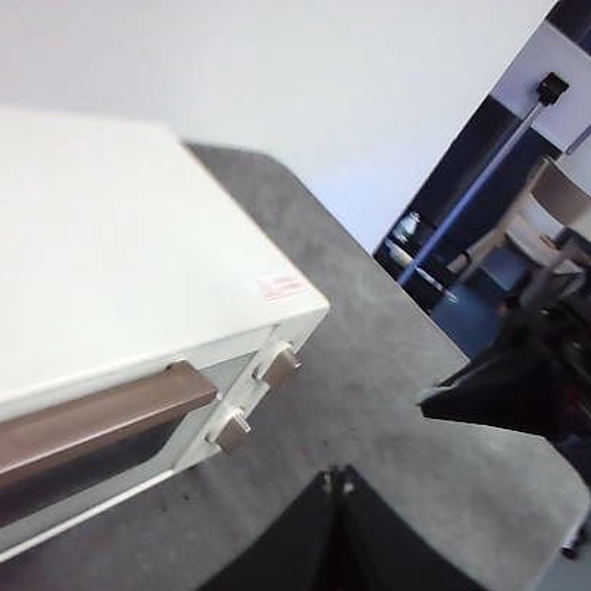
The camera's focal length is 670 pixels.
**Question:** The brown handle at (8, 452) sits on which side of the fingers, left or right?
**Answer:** left

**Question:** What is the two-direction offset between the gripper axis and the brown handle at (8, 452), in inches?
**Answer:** 5.1 inches to the left and 2.2 inches down

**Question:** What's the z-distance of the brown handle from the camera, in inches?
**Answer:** approx. 10.3 inches

